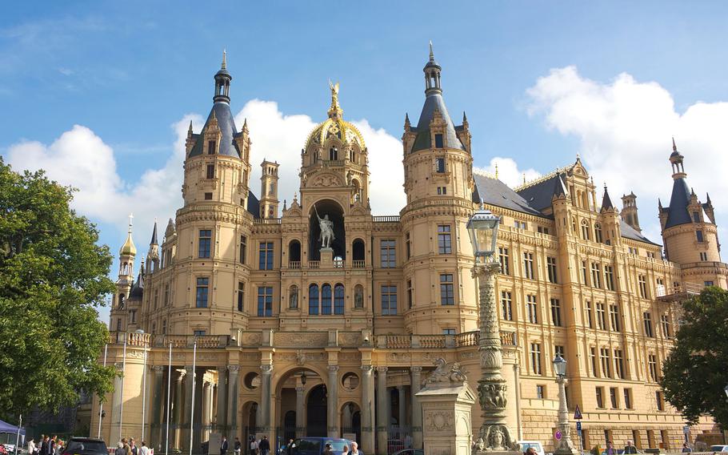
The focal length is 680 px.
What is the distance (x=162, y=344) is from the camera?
43844mm

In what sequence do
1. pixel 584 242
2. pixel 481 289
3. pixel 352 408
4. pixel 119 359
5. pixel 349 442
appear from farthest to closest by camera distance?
1. pixel 584 242
2. pixel 352 408
3. pixel 119 359
4. pixel 349 442
5. pixel 481 289

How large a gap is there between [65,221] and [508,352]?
27.4 m

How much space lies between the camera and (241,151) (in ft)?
195

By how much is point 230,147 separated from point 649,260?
1727 inches

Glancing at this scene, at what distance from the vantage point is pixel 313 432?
5419 cm

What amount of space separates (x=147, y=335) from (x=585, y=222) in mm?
42979

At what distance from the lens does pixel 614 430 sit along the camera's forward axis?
59406mm

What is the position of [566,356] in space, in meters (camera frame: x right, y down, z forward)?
(18.37, 11.70, 61.34)

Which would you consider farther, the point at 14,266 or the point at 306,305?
the point at 306,305

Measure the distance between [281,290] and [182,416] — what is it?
44.5ft

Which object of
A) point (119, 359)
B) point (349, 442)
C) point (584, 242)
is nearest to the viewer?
point (349, 442)

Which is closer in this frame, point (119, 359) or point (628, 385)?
point (119, 359)

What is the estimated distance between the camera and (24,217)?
101 ft

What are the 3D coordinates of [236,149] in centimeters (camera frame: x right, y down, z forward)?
(-1120, -685, 5944)

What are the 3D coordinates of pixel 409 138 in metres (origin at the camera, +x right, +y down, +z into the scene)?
(4.03, -7.94, 60.31)

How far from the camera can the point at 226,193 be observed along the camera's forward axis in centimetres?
5722

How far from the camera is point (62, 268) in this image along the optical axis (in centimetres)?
3134

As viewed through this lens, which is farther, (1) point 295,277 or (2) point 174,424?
(1) point 295,277

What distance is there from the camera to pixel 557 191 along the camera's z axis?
6550 cm

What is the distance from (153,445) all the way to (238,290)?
55.6 ft

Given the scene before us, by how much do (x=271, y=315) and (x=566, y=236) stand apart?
93.2 ft

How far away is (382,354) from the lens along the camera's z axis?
43.8 m
